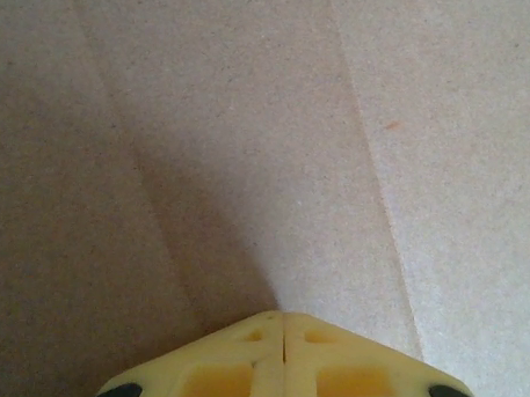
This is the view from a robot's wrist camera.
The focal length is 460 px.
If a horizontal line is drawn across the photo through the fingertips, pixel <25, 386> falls below it.
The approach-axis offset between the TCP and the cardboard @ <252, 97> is 0.7 in.
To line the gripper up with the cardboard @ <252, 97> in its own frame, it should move 0.2 in left and 1.8 in up.
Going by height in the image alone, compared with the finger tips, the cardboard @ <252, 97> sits higher.
